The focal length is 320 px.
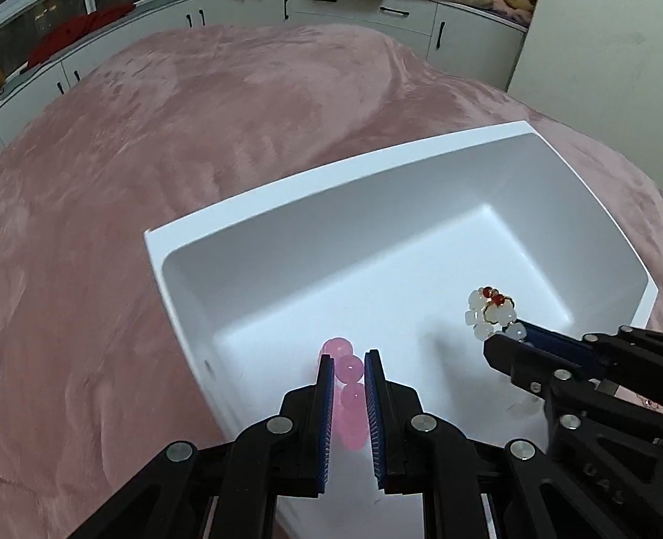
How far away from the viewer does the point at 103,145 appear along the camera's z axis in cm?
34.7

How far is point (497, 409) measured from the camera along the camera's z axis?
19.5cm

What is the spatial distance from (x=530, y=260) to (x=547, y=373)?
195 mm

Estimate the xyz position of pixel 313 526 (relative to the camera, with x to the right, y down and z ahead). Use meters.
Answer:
(-0.013, 0.155, 0.150)

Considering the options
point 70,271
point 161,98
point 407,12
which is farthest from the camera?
point 407,12

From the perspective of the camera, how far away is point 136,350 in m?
0.191

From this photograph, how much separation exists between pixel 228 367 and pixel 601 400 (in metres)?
0.200

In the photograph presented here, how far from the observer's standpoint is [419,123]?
1.146ft

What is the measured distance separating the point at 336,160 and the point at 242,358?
0.704 ft

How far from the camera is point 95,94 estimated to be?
452 mm

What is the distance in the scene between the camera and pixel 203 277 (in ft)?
0.472

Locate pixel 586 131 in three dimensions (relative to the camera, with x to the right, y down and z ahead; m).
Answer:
(0.827, -0.464, 0.739)

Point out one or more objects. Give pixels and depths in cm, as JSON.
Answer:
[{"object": "pink bed", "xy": [183, 130], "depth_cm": 26.6}]

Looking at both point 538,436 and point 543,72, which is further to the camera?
point 543,72

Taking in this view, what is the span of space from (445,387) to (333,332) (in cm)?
8.7

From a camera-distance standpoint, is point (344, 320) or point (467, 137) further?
point (344, 320)

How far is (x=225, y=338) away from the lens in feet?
0.662

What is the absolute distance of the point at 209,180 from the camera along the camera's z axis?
25.3 cm
